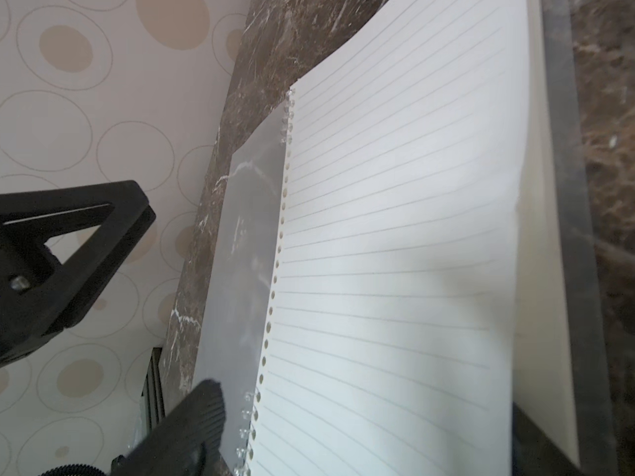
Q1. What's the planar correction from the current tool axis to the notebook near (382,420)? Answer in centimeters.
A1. 1.4 centimeters right, 3.9 centimeters down

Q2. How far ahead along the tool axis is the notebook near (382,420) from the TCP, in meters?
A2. 0.018 meters

